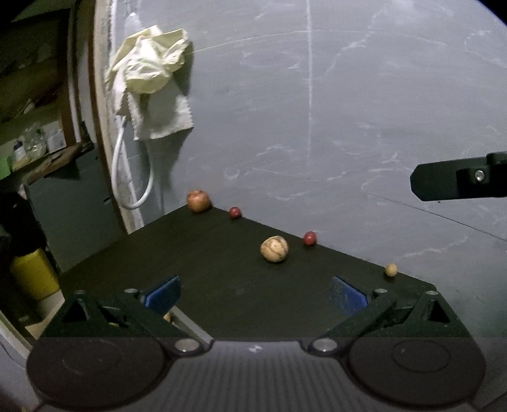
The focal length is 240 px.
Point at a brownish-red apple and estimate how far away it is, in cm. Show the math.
Pixel: (198, 201)
Opposite edges: (187, 206), (209, 195)
Size in the image = √((209 − 187)² + (206 − 195)²) = 25 px
Real size ≈ 6.6 cm
Depth = focal length × real size ÷ size in the image = 240 × 6.6 ÷ 25 = 63.4 cm
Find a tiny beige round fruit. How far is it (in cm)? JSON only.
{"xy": [390, 269], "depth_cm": 39.8}
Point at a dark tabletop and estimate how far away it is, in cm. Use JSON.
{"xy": [222, 254], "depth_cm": 49.2}
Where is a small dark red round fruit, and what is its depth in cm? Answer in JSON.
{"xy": [235, 212], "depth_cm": 60.5}
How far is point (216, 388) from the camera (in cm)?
4.1
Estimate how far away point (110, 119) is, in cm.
62.7
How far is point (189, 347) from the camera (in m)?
0.056
